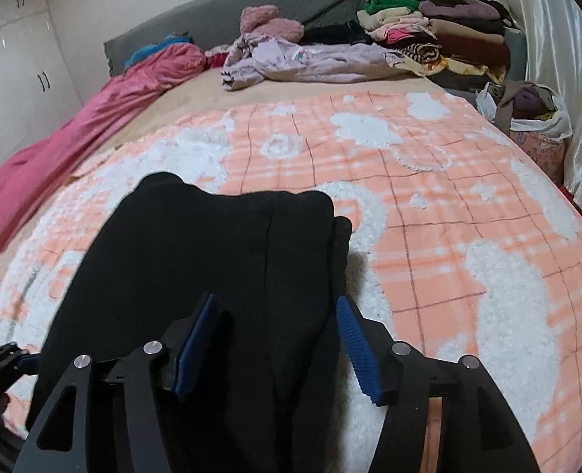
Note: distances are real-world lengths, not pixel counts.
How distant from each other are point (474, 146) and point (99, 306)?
436 mm

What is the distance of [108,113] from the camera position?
681mm

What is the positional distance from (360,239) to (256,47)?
0.86 m

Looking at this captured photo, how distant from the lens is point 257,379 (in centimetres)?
10.2

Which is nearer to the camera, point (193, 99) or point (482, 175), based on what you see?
point (482, 175)

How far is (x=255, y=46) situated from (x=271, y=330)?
40.90 inches

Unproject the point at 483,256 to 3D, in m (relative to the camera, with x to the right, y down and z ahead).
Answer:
(0.158, 0.016, 0.163)

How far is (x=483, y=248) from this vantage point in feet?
0.55

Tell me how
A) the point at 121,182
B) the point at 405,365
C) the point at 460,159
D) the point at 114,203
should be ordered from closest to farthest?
the point at 405,365
the point at 460,159
the point at 114,203
the point at 121,182

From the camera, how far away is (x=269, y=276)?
135 millimetres

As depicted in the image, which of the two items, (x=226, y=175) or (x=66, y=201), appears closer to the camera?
(x=226, y=175)

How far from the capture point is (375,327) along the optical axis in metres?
0.09

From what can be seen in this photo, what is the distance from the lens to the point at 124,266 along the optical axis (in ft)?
0.46

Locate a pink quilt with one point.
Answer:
(51, 149)

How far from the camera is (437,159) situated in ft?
0.86

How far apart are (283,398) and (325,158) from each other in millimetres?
260

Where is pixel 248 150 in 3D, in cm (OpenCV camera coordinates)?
(-5.9, -12.2, 33.9)

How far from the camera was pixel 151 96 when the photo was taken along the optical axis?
0.91m
